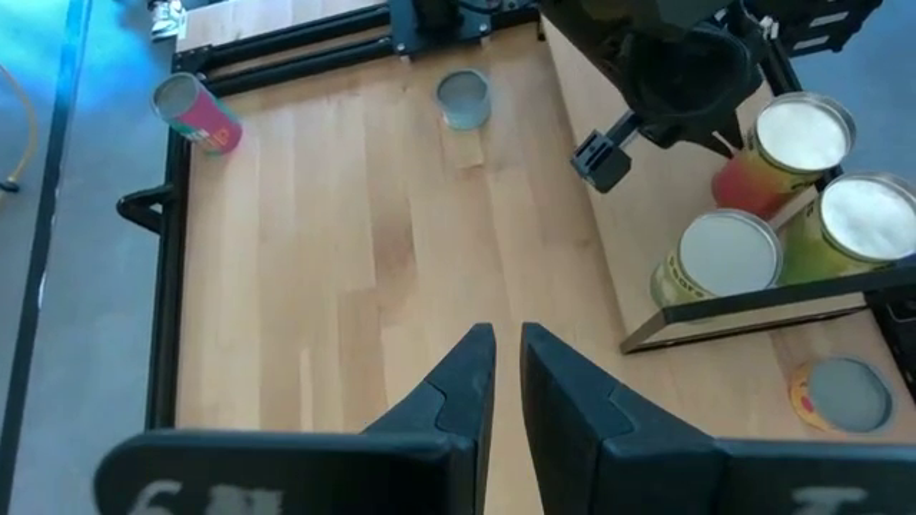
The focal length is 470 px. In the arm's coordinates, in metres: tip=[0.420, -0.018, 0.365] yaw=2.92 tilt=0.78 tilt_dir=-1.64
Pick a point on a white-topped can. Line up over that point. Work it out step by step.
White-topped can: at (723, 262)
Spot straight below the gripper: (533, 437)
Offset right in the picture ≈ 0.144 m
Offset up in the picture ≈ 0.105 m
Picture right, in the arm's axes = (cos(yaw), sin(yaw)) = (cos(2.92), sin(2.92)) = (-0.976, 0.220)
Picture up, in the arm's axes = (-sin(yaw), cos(yaw)) = (-0.220, -0.976)
Move = offset right * picture right + offset up * picture up = 0.144 * (-0.976, 0.220) + 0.105 * (-0.220, -0.976) = (-0.164, -0.071) m
New position = tip + move = (0.420, -0.018) + (-0.164, -0.071) = (0.256, -0.089) m
Distance to move = sqrt((-0.164)^2 + (-0.071)^2) = 0.179 m
Lined up already (within 0.02 m)? 0.179 >= 0.02, so no
